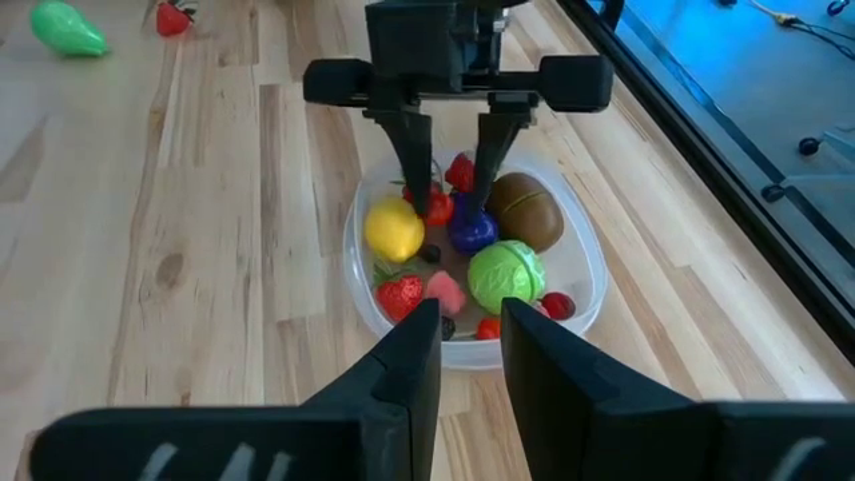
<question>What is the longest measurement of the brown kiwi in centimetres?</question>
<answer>about 6.4cm</answer>
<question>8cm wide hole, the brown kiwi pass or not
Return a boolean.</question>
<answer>true</answer>
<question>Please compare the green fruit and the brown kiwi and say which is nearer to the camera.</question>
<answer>the brown kiwi</answer>
